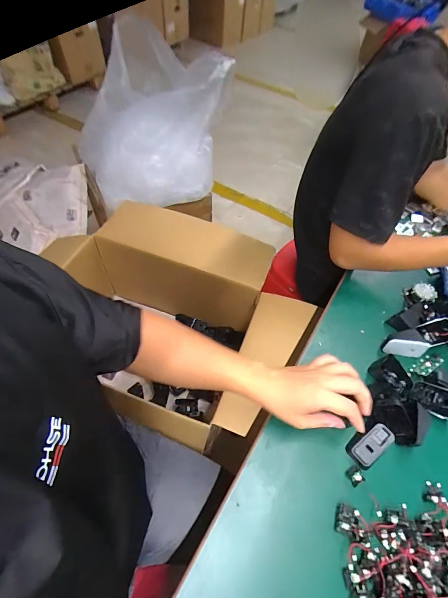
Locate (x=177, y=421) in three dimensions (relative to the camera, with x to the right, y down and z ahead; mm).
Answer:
(-93, 243, 598)

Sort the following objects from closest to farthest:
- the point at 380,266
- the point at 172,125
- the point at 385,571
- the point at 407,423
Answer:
the point at 385,571
the point at 407,423
the point at 380,266
the point at 172,125

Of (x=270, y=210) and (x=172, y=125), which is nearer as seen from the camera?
(x=172, y=125)

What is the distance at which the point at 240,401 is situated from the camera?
1.954 feet

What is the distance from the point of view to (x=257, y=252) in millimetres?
870

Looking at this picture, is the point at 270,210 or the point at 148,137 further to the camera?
the point at 270,210

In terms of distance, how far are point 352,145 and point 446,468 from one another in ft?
1.719

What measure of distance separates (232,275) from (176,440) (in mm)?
466

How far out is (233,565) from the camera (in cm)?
39.3

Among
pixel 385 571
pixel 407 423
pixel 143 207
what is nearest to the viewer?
pixel 385 571

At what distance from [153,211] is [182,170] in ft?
0.467

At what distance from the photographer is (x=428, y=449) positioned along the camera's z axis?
467 mm

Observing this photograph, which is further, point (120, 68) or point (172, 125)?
point (120, 68)

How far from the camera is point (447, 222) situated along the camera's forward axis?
719 millimetres

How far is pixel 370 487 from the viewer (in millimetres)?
439

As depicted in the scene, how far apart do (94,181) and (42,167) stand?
0.661 feet

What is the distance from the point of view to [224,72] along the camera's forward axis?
0.713 metres

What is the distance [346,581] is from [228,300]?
576 millimetres

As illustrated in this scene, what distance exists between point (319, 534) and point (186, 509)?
240 mm

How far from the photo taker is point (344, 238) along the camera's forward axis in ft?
1.958

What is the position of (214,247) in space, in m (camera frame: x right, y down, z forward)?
(-0.028, -0.149, 0.874)

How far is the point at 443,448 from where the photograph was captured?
468 mm

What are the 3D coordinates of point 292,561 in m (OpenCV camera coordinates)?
(0.090, 0.344, 0.395)
